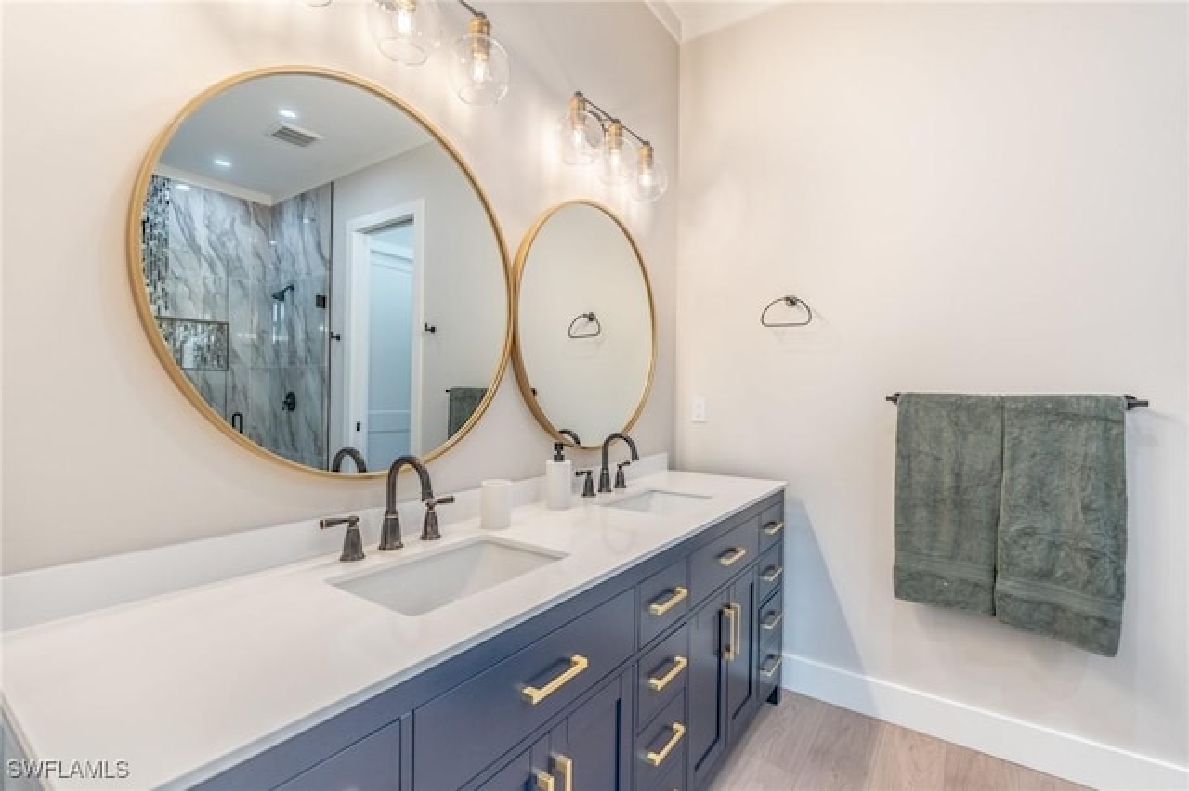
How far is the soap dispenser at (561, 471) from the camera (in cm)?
160.4
